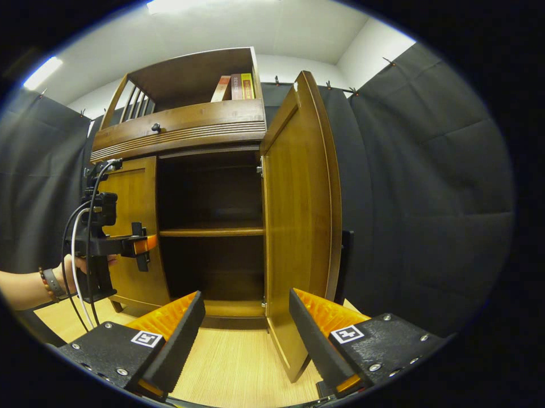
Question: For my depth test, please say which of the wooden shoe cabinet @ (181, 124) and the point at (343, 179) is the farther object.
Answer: point at (343, 179)

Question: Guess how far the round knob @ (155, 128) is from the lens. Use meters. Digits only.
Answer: 0.365

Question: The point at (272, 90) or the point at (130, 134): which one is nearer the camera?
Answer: point at (130, 134)

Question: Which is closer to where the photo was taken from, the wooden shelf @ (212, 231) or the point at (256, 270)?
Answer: wooden shelf @ (212, 231)

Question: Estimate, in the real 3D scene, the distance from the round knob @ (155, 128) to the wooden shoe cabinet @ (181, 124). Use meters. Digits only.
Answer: 0.071

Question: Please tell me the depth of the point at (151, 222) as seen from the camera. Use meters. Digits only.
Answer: 0.387

